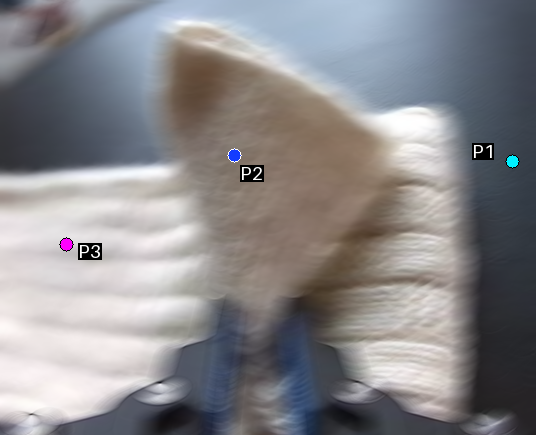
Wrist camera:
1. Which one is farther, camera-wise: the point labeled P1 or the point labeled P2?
the point labeled P1
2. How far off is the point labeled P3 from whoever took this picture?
about 0.178m
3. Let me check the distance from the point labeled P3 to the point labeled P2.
about 0.106m
